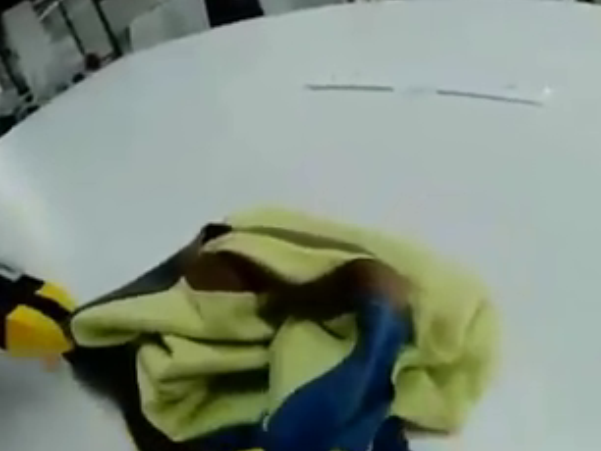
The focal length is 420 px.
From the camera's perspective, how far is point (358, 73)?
1.705 ft

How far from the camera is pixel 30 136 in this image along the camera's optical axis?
1036 mm

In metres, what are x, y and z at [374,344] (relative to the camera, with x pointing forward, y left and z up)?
(0.135, -0.025, -0.040)

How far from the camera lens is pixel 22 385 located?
0.242 m

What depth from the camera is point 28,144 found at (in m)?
0.954

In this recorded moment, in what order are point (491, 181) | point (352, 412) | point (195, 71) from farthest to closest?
point (195, 71), point (491, 181), point (352, 412)

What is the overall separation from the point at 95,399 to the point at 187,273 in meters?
0.107

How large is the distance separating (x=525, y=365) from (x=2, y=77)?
5.998 meters

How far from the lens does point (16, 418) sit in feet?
0.713

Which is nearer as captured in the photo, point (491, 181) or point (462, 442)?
point (462, 442)

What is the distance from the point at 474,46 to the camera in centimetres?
51.6

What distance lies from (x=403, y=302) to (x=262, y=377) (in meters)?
0.070

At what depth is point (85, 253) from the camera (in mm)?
360

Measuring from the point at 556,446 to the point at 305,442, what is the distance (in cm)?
10.9

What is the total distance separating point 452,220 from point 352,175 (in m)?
0.099

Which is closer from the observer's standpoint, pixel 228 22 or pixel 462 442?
pixel 462 442

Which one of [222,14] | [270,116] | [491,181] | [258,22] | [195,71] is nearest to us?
[491,181]

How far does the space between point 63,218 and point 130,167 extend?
10.6 centimetres

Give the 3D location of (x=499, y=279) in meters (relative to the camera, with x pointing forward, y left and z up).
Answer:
(0.207, -0.109, -0.028)

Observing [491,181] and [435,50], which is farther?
[435,50]

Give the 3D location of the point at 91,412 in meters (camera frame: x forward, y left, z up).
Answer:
(0.209, 0.126, -0.111)

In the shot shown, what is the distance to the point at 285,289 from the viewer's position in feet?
0.554

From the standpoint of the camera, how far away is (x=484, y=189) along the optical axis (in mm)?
270
